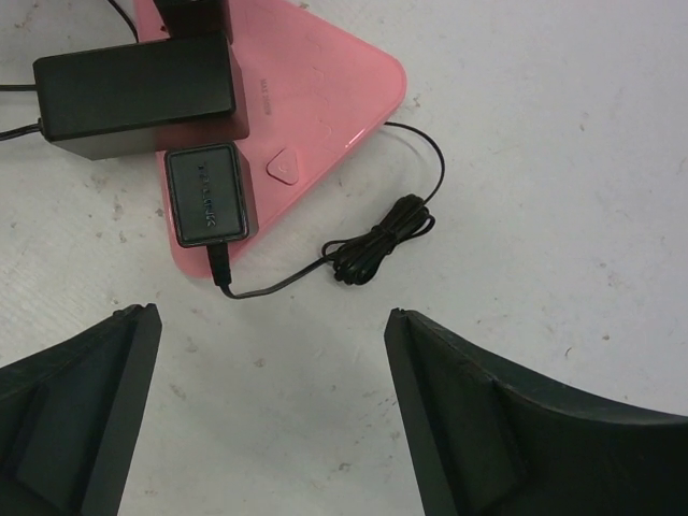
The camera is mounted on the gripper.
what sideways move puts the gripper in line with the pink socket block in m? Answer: right 0.023 metres
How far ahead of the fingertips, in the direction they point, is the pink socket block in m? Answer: ~0.108 metres
